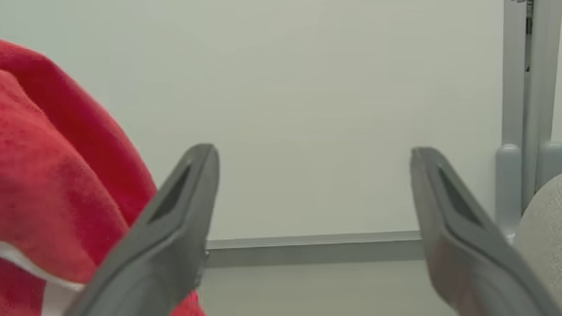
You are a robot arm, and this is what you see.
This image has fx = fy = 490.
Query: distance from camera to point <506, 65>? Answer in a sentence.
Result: I'd estimate 68.5 centimetres.
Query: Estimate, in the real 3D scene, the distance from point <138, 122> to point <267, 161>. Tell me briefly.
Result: Roughly 22.7 centimetres in a straight line.
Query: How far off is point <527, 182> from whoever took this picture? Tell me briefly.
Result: About 74.9 centimetres from the camera.
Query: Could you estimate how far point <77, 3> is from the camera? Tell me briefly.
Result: 73.8 centimetres or so.
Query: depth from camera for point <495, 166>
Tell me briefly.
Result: About 75.6 centimetres from the camera.
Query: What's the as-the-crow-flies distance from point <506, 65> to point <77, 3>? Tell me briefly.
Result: 65.6 centimetres
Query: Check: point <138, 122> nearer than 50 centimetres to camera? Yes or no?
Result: No.
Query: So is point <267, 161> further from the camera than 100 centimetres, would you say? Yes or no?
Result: No.
